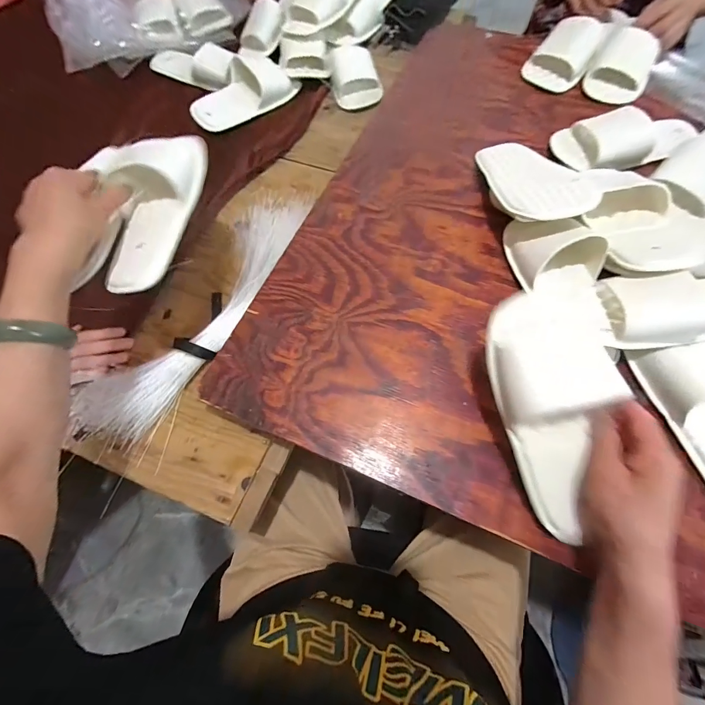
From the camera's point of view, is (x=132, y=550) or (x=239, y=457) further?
(x=132, y=550)

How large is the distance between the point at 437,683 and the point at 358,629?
66 mm

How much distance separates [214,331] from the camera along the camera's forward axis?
0.488m

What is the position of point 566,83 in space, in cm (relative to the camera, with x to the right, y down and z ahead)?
(39.0, -49.1, 63.9)

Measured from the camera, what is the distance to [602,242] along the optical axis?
1.378 feet

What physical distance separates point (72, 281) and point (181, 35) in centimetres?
81.3

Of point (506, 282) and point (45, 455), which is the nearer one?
point (45, 455)

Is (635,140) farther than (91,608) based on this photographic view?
No

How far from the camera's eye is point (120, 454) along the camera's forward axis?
0.429m

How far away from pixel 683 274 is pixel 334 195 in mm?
437

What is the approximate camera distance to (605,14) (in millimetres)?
658

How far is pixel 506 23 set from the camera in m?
1.691

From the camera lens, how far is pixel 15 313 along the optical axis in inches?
11.63

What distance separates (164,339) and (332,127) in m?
0.515

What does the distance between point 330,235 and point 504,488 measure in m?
0.389

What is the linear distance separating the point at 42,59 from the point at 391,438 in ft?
4.653

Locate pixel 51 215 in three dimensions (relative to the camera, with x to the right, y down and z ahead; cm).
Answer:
(-27.8, -12.6, 32.4)

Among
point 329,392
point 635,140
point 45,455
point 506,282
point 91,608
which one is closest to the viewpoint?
point 45,455

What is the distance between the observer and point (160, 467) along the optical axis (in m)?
0.425

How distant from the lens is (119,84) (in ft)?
2.606

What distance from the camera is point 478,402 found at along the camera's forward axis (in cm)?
39.3

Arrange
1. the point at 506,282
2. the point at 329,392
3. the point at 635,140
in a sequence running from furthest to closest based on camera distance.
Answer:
the point at 635,140 → the point at 506,282 → the point at 329,392

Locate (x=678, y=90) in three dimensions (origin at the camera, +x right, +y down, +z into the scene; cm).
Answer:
(57.9, -46.6, 62.3)
